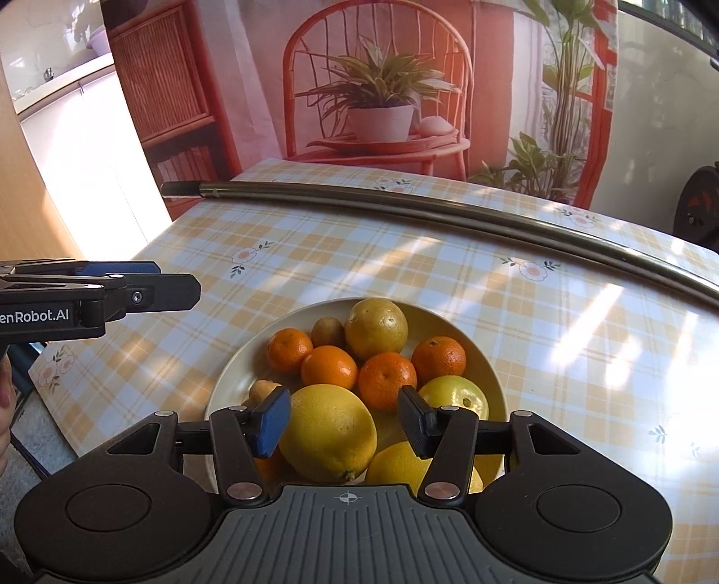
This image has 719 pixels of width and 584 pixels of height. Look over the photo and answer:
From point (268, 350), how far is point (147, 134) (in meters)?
0.63

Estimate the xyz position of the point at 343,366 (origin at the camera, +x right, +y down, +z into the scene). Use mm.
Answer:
(0, 33, 214)

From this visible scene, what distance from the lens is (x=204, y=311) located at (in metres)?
0.32

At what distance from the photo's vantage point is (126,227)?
1049 millimetres

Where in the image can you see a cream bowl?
[234, 373]

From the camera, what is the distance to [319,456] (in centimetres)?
12.4

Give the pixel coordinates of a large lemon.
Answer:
(328, 438)

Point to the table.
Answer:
(397,258)

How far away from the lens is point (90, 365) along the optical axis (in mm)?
287

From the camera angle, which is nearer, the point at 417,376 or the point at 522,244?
the point at 417,376

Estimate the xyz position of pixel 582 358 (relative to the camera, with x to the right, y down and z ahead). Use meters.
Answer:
(0.199, 0.037, 0.228)

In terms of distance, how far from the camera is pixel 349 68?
53.6 centimetres

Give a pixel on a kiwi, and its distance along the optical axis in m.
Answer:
(328, 331), 0.246 m

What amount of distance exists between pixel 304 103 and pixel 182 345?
0.55 metres

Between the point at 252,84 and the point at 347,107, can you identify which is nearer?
the point at 252,84

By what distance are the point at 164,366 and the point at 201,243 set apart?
0.20 m

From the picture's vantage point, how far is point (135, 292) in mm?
130

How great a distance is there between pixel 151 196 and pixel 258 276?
1.04 meters

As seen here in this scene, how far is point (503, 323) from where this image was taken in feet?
0.87

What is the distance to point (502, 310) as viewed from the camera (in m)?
0.28

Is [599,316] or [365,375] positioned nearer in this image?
[365,375]
